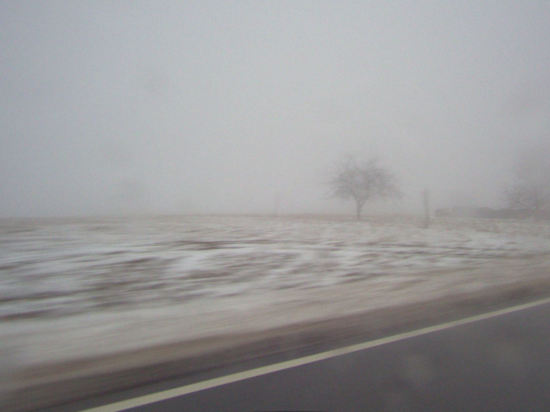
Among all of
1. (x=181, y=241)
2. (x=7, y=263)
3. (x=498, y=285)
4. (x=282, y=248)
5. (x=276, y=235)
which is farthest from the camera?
(x=276, y=235)

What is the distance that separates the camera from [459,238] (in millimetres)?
15894

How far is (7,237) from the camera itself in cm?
1327

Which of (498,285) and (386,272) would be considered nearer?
(498,285)

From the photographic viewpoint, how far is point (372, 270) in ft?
25.7

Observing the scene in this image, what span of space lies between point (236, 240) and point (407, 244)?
6983mm

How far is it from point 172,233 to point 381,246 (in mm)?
9133

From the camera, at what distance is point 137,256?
30.1 ft

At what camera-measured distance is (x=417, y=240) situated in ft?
45.8

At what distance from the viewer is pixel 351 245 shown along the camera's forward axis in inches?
528

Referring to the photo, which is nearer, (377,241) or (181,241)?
(181,241)

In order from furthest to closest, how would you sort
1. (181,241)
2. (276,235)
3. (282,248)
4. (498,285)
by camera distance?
(276,235), (181,241), (282,248), (498,285)

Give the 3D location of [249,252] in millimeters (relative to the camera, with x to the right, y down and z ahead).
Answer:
(-736, 1344, 10099)

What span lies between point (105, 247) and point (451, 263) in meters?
10.5

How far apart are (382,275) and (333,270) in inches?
44.0

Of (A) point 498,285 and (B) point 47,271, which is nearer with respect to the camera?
(A) point 498,285

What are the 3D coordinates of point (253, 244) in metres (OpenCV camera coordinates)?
(-0.79, 1.35, 12.44)

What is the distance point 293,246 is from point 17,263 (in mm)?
7731

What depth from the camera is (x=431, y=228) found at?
21096mm

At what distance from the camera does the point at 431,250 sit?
39.2 feet

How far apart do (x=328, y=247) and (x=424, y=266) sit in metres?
3.97

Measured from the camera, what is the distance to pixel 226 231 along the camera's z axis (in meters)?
17.5

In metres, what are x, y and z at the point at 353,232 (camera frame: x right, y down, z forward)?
(4.03, 1.34, 17.15)
